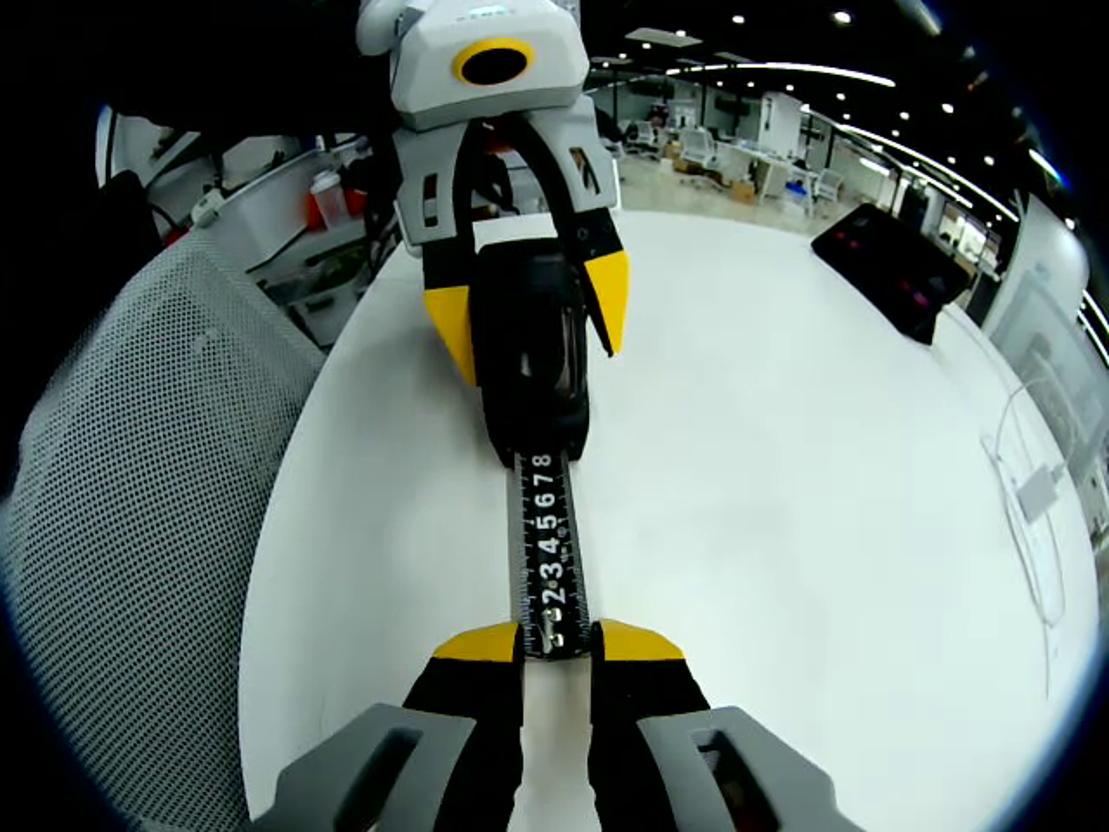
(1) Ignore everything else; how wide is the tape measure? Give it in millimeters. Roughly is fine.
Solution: 22
